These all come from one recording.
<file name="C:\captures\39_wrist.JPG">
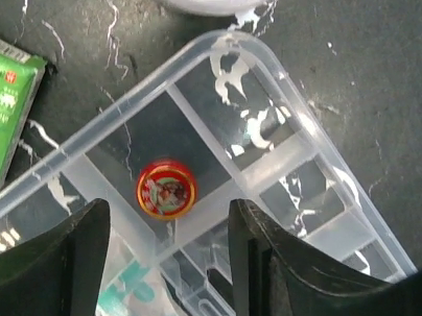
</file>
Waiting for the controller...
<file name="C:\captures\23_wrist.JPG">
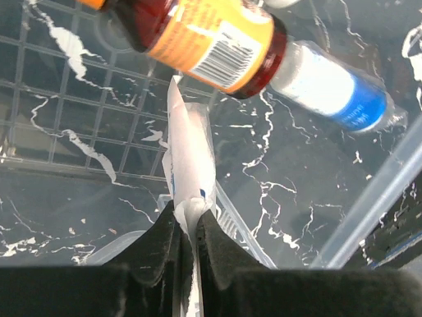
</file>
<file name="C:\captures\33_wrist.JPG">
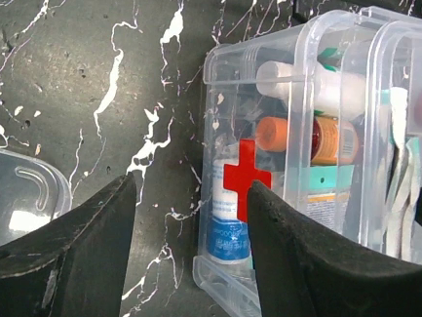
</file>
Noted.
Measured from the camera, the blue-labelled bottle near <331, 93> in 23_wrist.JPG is 19.9 cm away.
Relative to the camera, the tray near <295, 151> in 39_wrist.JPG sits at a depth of 18.2 cm.
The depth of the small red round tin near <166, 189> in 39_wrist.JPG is 17.2 cm.
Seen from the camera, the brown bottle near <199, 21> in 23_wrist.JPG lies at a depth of 13.4 cm.
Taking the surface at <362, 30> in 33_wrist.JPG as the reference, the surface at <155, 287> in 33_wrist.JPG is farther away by 9.8 cm.
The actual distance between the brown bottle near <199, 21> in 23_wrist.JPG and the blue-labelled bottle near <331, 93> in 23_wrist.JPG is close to 10.3 cm.
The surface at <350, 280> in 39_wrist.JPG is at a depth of 7.5 cm.
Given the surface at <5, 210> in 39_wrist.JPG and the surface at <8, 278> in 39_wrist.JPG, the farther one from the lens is the surface at <5, 210> in 39_wrist.JPG.
